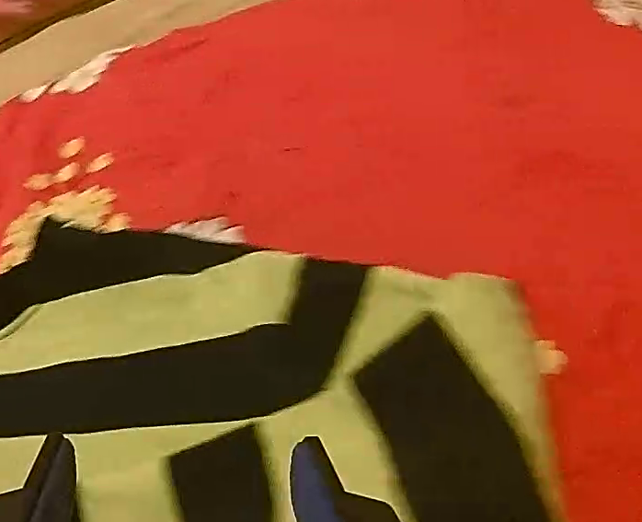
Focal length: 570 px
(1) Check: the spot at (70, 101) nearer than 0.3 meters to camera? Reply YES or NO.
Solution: NO.
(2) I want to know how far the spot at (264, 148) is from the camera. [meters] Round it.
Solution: 0.34
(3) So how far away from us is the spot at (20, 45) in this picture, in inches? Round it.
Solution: 25
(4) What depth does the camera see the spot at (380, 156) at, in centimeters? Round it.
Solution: 32
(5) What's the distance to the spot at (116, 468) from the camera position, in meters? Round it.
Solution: 0.22
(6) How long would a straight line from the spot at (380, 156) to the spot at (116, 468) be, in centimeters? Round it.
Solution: 21
